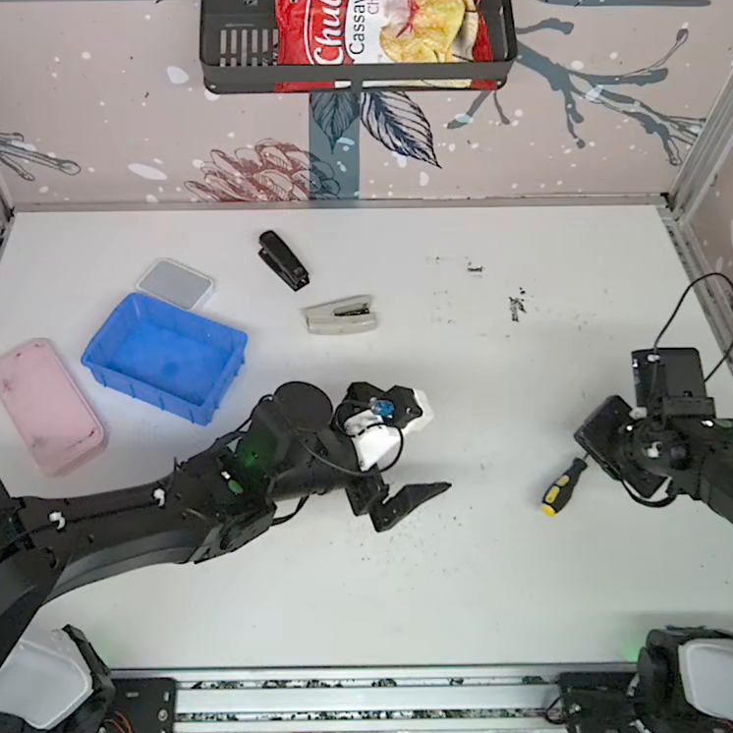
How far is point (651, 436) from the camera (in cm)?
66.8
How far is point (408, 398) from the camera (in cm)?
67.2
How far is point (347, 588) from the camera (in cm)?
83.5
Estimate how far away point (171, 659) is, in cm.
81.8
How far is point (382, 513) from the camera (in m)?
0.717
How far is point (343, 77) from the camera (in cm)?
91.5
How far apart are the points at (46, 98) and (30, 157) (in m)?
0.130
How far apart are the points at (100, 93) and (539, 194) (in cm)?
76.8
